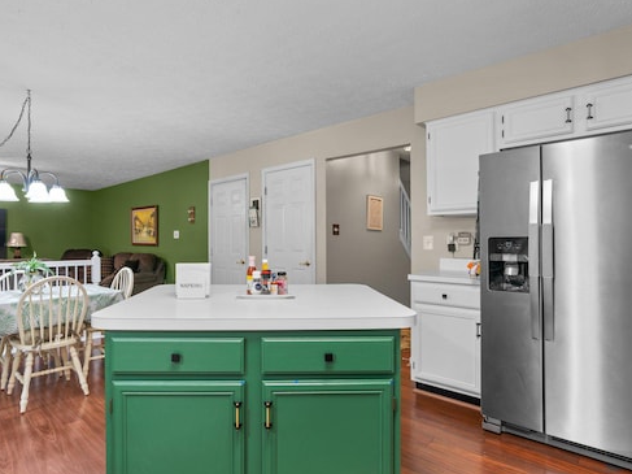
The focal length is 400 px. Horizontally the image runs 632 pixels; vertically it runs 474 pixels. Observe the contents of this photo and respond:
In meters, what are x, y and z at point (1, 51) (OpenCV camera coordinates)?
(-1.97, -1.17, 2.33)

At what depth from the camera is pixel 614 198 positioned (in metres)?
2.10

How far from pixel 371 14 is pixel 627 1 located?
51.5 inches

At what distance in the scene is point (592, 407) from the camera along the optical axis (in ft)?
7.08

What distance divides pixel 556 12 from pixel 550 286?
1487mm

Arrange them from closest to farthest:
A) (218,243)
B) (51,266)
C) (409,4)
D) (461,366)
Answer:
(409,4)
(461,366)
(51,266)
(218,243)

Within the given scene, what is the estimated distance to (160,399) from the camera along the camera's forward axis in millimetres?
1335

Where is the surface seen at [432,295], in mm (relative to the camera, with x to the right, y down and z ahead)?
(815, 415, 2924)

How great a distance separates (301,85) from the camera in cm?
318

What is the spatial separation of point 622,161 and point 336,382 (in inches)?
69.9

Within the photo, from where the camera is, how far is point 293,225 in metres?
4.67

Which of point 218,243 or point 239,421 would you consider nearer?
point 239,421

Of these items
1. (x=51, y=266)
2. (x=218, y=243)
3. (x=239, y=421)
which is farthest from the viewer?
(x=218, y=243)

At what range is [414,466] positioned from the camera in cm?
208

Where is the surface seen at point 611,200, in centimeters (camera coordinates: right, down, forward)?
(143, -18, 211)

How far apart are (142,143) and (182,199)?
153 centimetres

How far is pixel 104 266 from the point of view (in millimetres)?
7141

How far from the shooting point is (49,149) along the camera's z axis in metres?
4.85

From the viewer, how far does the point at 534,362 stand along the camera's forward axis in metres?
2.31

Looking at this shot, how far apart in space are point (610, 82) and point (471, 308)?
1.56 m

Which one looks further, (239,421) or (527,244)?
(527,244)

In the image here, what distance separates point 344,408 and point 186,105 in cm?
303

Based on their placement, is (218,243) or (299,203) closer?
(299,203)
